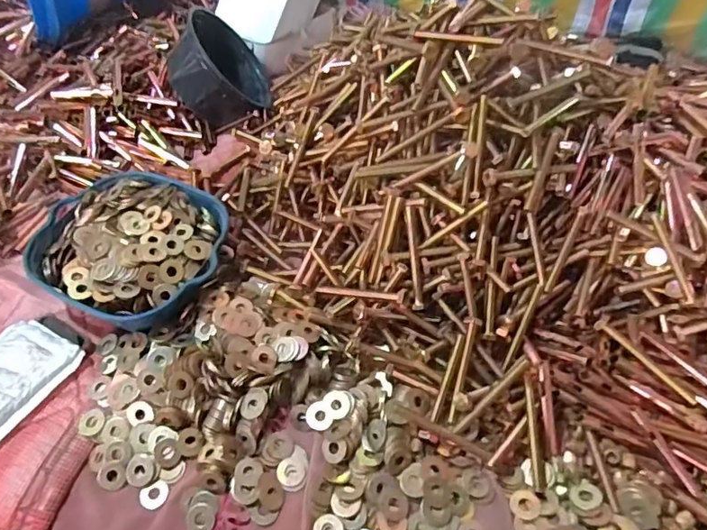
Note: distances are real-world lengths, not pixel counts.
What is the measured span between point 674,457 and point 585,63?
39.8 centimetres

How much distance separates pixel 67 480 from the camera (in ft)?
1.518

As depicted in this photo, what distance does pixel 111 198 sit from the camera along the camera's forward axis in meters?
0.589

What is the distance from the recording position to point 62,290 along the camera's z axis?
1.676ft

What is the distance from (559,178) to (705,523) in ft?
1.082

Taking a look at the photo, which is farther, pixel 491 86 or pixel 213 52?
pixel 213 52

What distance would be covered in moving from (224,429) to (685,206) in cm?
49.6

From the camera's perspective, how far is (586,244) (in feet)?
1.857

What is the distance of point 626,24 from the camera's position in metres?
0.913

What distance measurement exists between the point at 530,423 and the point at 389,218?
0.763 feet

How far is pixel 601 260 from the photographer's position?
0.583 metres

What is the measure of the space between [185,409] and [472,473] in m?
0.264

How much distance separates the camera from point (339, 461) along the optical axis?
0.477m

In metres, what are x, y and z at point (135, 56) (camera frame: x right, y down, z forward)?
(-0.335, -0.319, 0.783)

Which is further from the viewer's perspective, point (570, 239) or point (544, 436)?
point (570, 239)

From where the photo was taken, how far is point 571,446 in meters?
0.503

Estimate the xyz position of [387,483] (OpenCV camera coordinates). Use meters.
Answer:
(0.027, 0.187, 0.470)

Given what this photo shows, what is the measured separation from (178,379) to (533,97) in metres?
0.465

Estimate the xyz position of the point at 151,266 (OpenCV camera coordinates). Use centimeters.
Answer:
(-20.6, 0.1, 52.7)

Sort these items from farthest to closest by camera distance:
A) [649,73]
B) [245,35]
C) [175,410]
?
1. [245,35]
2. [649,73]
3. [175,410]

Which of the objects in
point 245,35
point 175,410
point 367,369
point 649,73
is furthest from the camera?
point 245,35

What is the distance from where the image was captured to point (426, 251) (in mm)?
562

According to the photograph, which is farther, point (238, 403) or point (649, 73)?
point (649, 73)
